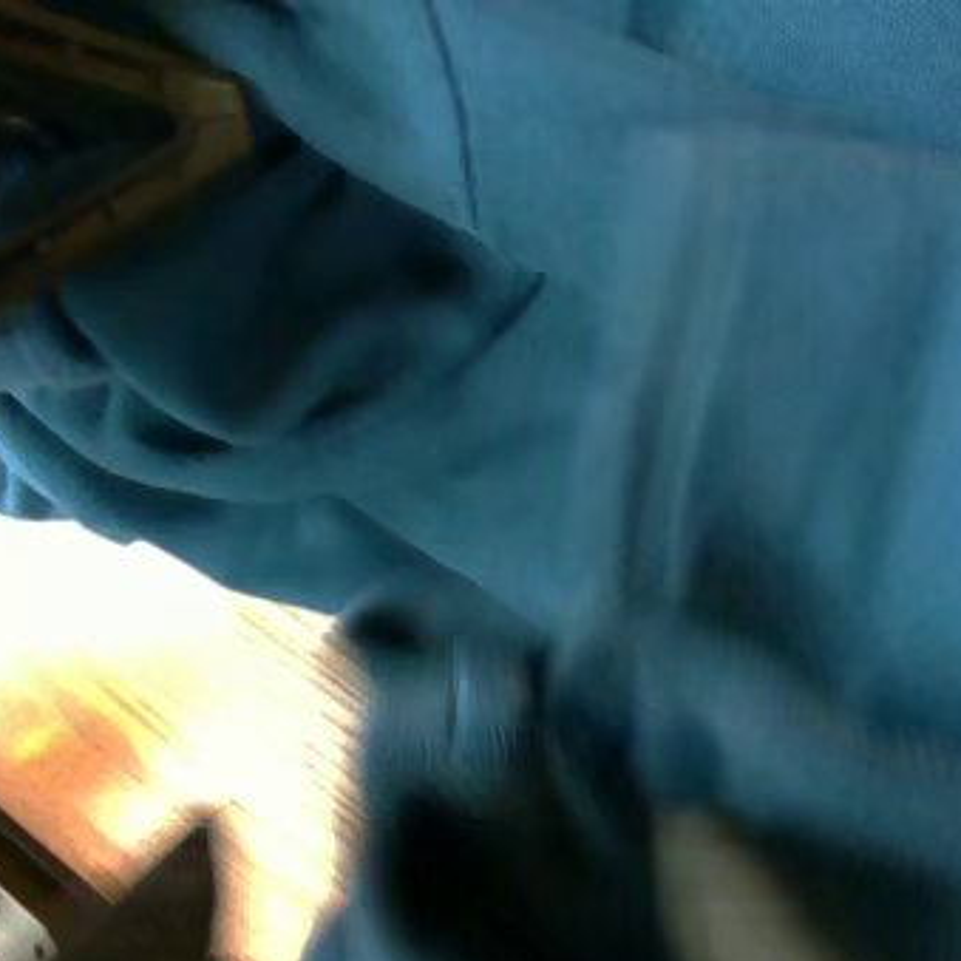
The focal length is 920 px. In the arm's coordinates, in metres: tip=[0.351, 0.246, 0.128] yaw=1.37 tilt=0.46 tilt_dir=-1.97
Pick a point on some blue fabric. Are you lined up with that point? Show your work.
Blue fabric: at (780, 341)
Spot straight below the gripper: (706, 525)
Error right in the picture ≈ 0.010 m
Error up in the picture ≈ 0.038 m
Picture right, in the arm's axes = (cos(yaw), sin(yaw)) = (cos(1.37), sin(1.37)) = (0.199, 0.980)
Picture up, in the arm's axes = (-sin(yaw), cos(yaw)) = (-0.980, 0.199)
Move = error right × picture right + error up × picture up = 0.010 × (0.199, 0.980) + 0.038 × (-0.980, 0.199) = (-0.035, 0.017) m
Goal = tip + move = (0.351, 0.246) + (-0.035, 0.017) = (0.316, 0.263) m
Distance to move = √((-0.035)² + 0.017²) = 0.039 m
Lined up (within 0.02 m)? 0.039 ≥ 0.02, so no
